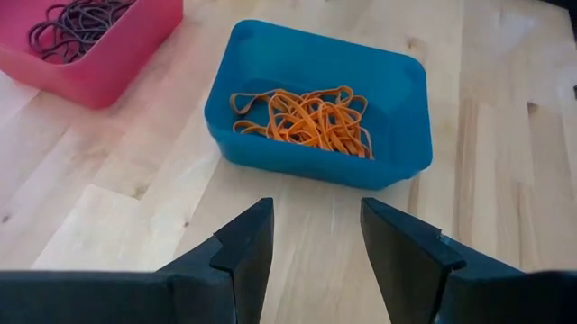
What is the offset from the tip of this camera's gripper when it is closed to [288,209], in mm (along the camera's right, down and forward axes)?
(-12, 21, 158)

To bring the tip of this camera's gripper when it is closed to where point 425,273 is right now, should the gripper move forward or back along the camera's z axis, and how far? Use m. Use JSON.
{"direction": "back", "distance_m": 0.044}

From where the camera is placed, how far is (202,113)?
0.298 meters

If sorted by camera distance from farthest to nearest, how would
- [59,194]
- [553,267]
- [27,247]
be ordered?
[553,267] > [59,194] > [27,247]

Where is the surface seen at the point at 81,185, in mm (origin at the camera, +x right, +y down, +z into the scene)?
(-180, 18, 249)

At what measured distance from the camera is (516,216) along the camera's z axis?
300 mm

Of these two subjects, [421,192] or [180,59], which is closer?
[421,192]

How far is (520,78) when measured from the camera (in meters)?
0.396

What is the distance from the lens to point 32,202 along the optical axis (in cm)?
23.7

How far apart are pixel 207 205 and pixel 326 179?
0.364 ft

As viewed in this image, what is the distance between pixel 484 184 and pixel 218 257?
13.13 inches

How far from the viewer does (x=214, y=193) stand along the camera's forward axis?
0.263 m

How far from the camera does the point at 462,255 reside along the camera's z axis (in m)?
0.064

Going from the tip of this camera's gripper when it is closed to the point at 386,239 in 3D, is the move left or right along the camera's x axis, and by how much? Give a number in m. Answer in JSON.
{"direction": "right", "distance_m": 0.018}

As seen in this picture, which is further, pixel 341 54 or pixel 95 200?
pixel 341 54

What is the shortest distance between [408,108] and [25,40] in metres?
0.393

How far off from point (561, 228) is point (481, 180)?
9.1 centimetres

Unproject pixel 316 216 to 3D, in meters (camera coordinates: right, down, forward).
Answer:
(0.024, 0.047, 0.269)

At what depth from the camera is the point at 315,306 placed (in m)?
0.235

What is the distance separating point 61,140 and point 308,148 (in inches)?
8.92

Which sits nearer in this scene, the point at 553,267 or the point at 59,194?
the point at 59,194

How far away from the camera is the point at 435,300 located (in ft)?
0.202

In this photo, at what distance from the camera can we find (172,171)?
26.7cm

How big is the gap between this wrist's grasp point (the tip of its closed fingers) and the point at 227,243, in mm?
47

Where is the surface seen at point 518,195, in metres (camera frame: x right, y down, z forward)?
(0.246, 0.033, 0.312)

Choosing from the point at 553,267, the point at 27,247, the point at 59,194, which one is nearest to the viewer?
the point at 27,247

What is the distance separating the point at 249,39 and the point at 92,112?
16.8 centimetres
